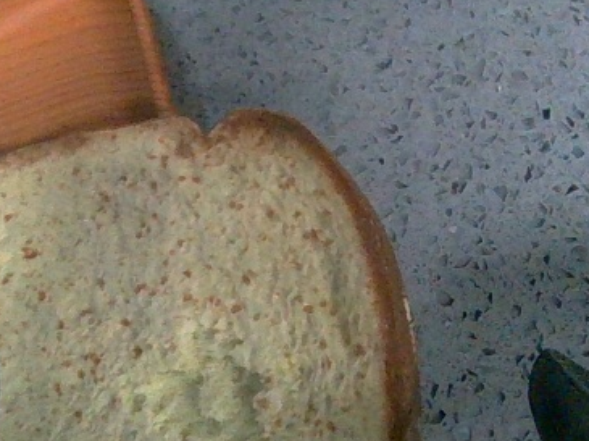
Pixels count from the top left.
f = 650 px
For the wooden tray at <47, 54> to line up with the gripper, a person would need to move it in this view to the right.
Horizontally in the image, the slice is, relative to the wooden tray at <47, 54>, to the right.
Toward the wooden tray at <47, 54>, the slice must move in the image in this vertical direction: up.
Pushing the wooden tray at <47, 54> to the slice moves it, in depth from the camera, closer
